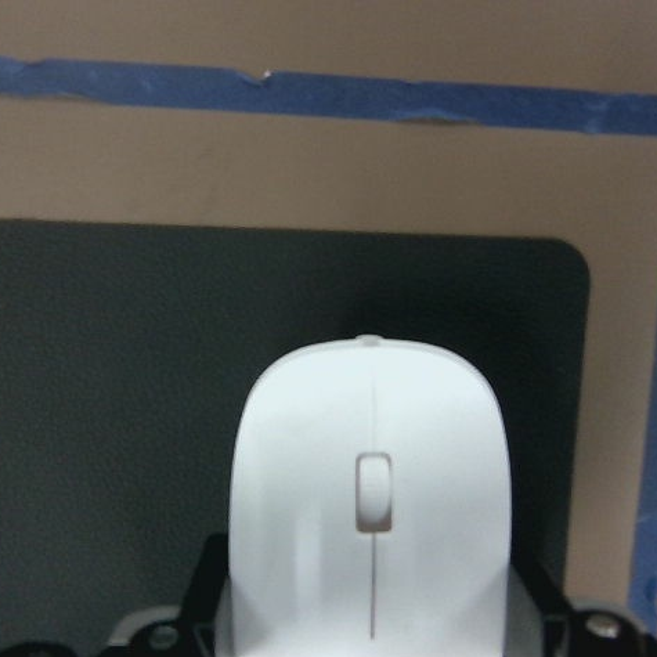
1. fingertips—the white mouse located at (x=371, y=524) distance in centimeters?
around 3 cm
